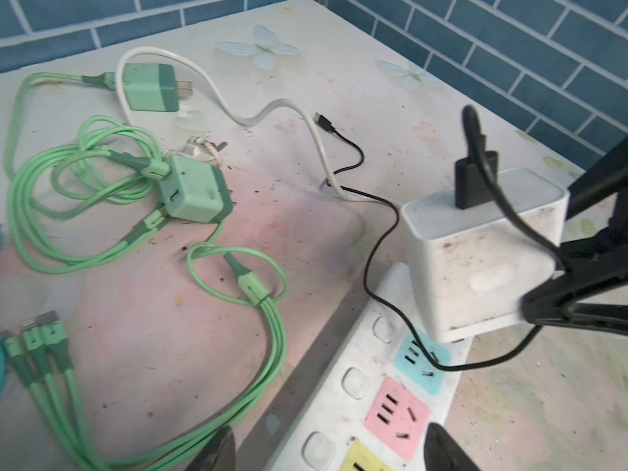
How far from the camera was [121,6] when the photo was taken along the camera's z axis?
40.4cm

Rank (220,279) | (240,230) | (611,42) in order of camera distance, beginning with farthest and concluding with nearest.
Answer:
1. (611,42)
2. (240,230)
3. (220,279)

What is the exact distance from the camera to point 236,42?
1.470 feet

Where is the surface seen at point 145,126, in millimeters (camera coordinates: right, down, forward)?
(-168, -100, 317)

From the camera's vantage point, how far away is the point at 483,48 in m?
0.516

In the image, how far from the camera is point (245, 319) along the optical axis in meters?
0.221

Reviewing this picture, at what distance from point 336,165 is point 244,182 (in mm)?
104

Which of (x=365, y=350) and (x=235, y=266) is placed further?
(x=235, y=266)

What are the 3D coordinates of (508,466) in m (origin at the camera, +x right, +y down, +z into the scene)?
(0.141, 0.155, 0.191)

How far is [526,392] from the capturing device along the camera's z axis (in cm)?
22.6

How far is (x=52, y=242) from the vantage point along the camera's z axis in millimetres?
230

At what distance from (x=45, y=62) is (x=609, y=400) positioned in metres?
0.629

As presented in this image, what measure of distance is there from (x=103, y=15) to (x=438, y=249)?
483mm

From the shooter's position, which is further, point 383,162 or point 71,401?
point 383,162

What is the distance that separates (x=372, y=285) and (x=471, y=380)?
0.349ft

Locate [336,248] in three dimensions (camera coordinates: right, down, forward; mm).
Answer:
(21, 13, 273)

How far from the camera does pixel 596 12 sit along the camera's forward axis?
1.363 feet

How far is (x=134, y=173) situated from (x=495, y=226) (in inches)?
10.46

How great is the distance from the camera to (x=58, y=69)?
0.340 metres

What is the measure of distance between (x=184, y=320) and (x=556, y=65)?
2.001 ft

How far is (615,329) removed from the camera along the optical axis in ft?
0.366

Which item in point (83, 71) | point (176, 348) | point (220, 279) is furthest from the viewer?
point (83, 71)

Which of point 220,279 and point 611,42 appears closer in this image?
point 220,279
